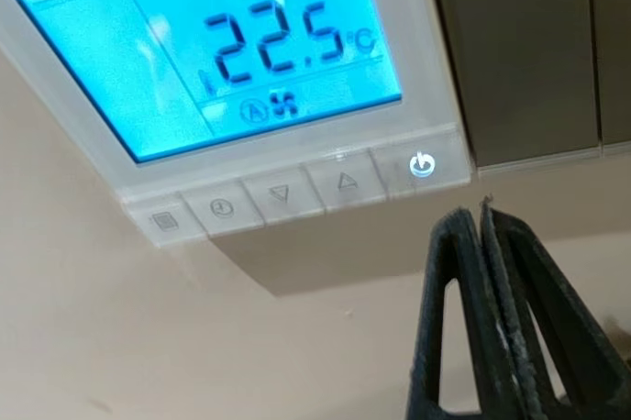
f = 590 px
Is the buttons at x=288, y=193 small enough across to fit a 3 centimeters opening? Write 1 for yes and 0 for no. 1
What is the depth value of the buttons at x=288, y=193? about 0.140 meters
